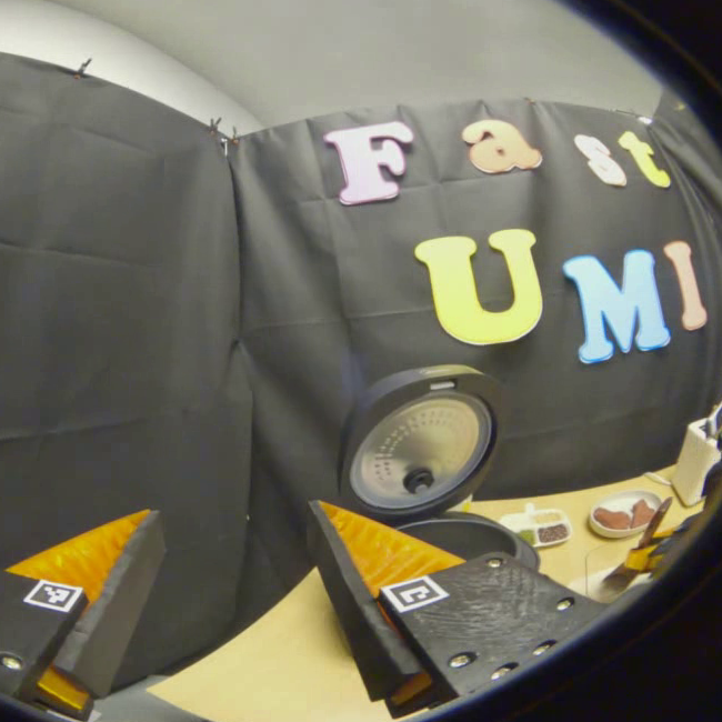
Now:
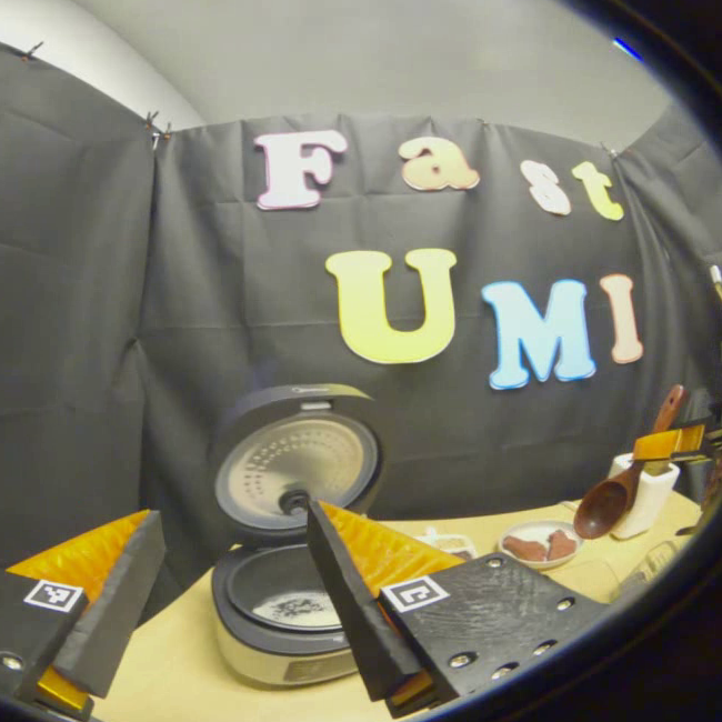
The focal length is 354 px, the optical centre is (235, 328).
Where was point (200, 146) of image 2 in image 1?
[271, 148]
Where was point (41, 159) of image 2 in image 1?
[122, 174]
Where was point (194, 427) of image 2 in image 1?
[305, 419]
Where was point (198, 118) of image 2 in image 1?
[261, 123]
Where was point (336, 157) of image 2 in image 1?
[405, 147]
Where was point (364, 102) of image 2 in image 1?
[415, 91]
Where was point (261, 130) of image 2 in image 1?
[327, 127]
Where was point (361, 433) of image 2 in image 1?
[480, 411]
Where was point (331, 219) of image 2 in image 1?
[412, 208]
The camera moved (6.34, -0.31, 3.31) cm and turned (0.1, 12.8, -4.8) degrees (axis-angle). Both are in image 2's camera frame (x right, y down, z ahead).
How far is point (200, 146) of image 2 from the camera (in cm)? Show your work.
Same point in image 1: (271, 148)
Lens distortion: too large to triangulate
Depth ~ 116.6 cm
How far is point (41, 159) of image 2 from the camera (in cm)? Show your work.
Same point in image 1: (122, 174)
Lens distortion: too large to triangulate
Depth ~ 74.0 cm
